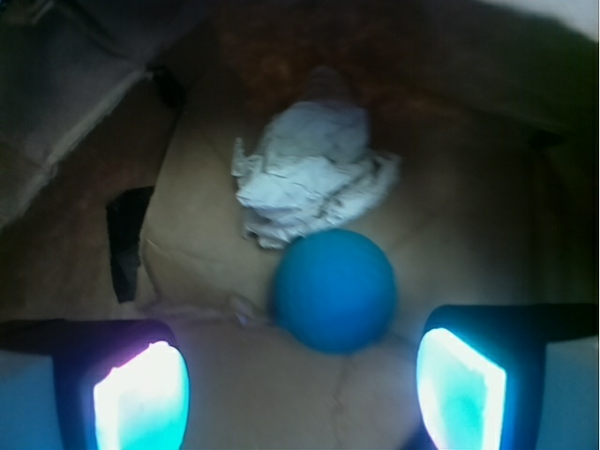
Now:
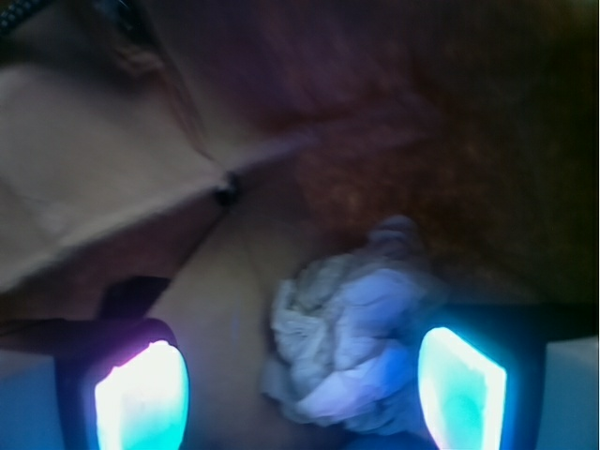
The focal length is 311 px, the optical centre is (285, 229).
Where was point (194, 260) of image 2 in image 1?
[167, 164]
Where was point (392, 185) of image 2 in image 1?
[310, 43]
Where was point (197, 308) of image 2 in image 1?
[183, 200]
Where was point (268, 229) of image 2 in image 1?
[220, 118]
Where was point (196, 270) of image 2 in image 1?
[171, 171]
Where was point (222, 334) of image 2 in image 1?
[209, 213]
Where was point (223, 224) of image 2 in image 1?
[181, 126]
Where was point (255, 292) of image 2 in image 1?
[224, 173]
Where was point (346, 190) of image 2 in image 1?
[274, 61]
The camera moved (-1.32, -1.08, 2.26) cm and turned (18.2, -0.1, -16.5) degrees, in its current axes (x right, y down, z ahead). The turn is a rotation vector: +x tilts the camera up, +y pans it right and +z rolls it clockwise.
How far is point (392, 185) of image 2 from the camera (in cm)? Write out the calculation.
Match in image 1: (310, 43)
Lens distortion: too large to triangulate
Depth by eye: about 10.5 cm
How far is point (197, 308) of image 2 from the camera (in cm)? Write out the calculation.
Match in image 1: (183, 200)
Lens distortion: small
With the camera's turn undone = (183, 200) rotated by (-18.2, 0.1, 16.5) degrees = (181, 270)
Parallax in y = 270 - 308 = -38 px
Pixels from centre = 270 - 229 = 41 px
Depth = (focal length * move down - pixels from centre * move ahead) / parallax = (311 * (-1.08) - 41 * 2.26) / (-38) = (-335.88 - 92.66) / (-38) = -428.54 / (-38) = 11.3 cm
